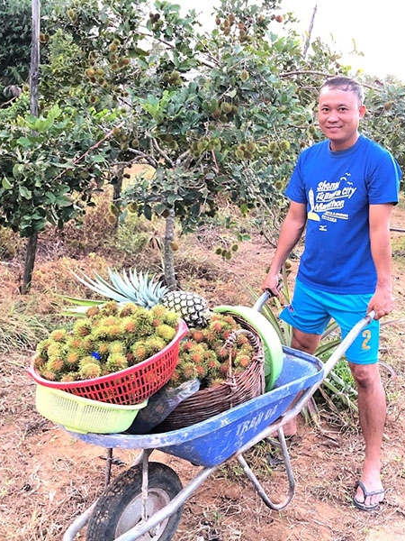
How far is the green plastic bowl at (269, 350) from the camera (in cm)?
198.5
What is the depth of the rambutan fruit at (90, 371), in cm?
144.6
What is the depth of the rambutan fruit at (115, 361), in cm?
148.8
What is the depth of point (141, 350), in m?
1.51
